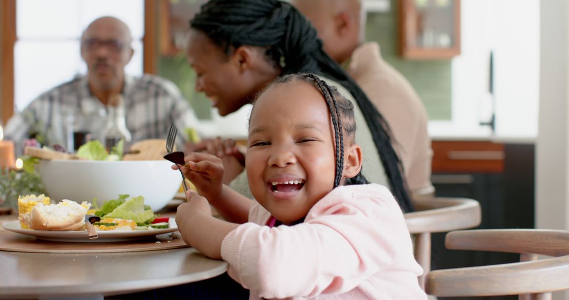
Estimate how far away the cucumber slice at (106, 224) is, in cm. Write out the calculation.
Endpoints: (93, 223), (117, 224)
Physical size ≈ 3.1 cm
Apparent size = √((117 - 93)² + (224 - 223)²) = 24 px
Focal length ≈ 1240 px
Depth = focal length × physical size / apparent size = 1240 × 3.1 / 24 = 160.2 cm
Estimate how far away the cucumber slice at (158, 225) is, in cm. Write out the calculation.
Endpoints: (148, 225), (168, 224)
Physical size ≈ 2.6 cm
Apparent size = √((168 - 148)² + (225 - 224)²) = 20 px
Depth = focal length × physical size / apparent size = 1240 × 2.6 / 20 = 161.2 cm
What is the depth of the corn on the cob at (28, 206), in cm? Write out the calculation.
Endpoints: (29, 194), (29, 228)
Physical size ≈ 4.4 cm
Apparent size = 228 - 194 = 34 px
Depth = focal length × physical size / apparent size = 1240 × 4.4 / 34 = 160.5 cm
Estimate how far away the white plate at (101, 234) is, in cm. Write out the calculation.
Endpoints: (3, 228), (176, 226)
Physical size ≈ 21.7 cm
Apparent size = √((176 - 3)² + (228 - 226)²) = 173 px
Depth = focal length × physical size / apparent size = 1240 × 21.7 / 173 = 155.5 cm
